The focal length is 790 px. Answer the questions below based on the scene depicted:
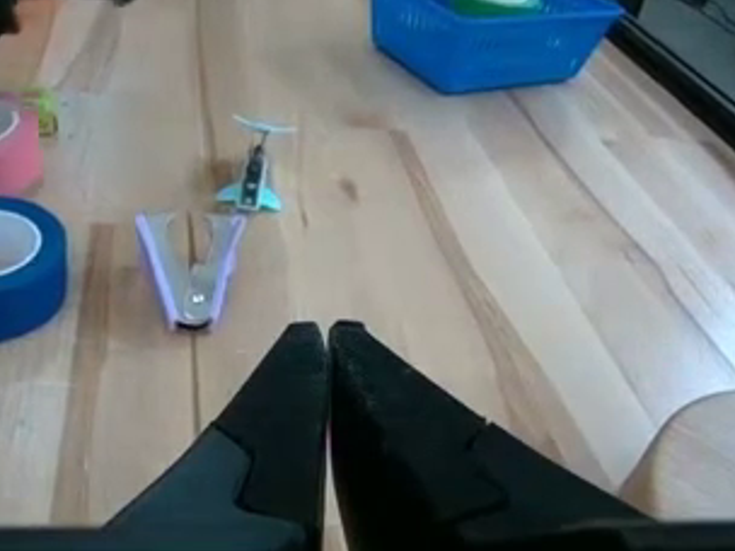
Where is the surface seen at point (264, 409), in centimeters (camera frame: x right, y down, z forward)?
(-1.0, 1.3, 7.8)

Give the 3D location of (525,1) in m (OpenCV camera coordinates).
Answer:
(0.106, -0.188, 0.544)

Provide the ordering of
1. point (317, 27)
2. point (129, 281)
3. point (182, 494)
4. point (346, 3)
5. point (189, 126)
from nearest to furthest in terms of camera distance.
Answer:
point (182, 494)
point (129, 281)
point (189, 126)
point (317, 27)
point (346, 3)

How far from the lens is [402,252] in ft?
1.22

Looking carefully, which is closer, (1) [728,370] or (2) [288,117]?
(1) [728,370]

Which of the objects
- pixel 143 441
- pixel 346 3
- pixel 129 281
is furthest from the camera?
pixel 346 3

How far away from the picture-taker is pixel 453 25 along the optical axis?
19.08 inches

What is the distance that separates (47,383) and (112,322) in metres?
0.04

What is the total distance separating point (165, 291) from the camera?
300 mm

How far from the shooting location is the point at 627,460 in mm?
300

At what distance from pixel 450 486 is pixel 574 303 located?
315mm

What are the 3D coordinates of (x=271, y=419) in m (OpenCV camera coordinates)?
(-0.009, 0.014, 0.076)

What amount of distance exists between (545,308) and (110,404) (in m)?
0.19

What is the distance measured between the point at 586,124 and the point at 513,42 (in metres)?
0.07

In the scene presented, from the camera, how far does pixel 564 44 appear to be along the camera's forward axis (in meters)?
0.55

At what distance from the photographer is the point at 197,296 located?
0.30 m

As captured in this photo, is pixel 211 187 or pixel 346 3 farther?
pixel 346 3

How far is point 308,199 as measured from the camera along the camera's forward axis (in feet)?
1.28

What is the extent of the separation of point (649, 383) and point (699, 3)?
3.90 metres

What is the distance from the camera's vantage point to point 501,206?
0.42 meters

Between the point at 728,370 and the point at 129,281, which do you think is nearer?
the point at 129,281

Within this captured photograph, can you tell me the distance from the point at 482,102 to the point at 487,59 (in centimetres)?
2.8

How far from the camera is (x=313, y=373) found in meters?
0.09
